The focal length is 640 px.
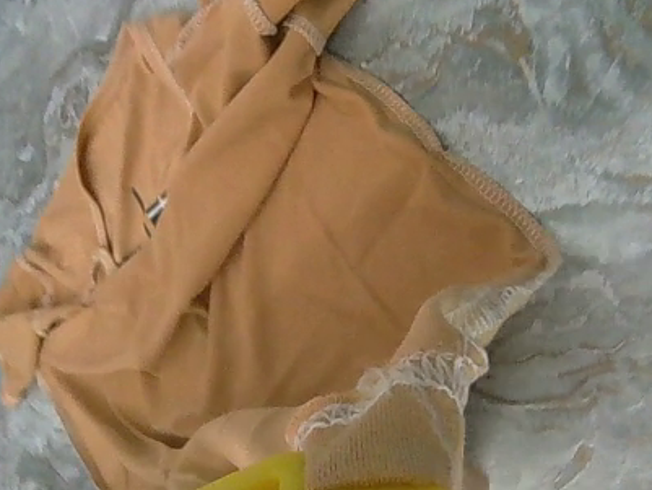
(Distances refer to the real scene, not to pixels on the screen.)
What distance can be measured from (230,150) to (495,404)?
181 mm

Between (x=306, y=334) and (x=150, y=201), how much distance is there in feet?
0.51

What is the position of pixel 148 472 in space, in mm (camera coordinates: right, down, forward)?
(-114, 147, 404)

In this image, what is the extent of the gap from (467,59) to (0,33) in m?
0.51

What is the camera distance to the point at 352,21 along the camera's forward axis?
12.08 inches

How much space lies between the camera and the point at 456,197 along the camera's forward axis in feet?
0.89

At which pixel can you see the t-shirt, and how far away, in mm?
[317,227], 324 mm

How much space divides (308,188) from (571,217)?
0.435 ft

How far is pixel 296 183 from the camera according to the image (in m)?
0.33

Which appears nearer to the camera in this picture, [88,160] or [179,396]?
[179,396]

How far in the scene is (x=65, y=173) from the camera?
483 millimetres

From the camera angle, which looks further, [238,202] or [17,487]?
[17,487]

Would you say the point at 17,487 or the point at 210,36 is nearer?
the point at 210,36

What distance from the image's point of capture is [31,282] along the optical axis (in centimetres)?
51.8

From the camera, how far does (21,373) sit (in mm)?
548

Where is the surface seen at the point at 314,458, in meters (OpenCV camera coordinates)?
(-0.001, 0.027, 0.081)

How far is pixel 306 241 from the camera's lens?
0.33 meters

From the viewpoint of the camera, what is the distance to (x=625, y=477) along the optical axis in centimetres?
23.7
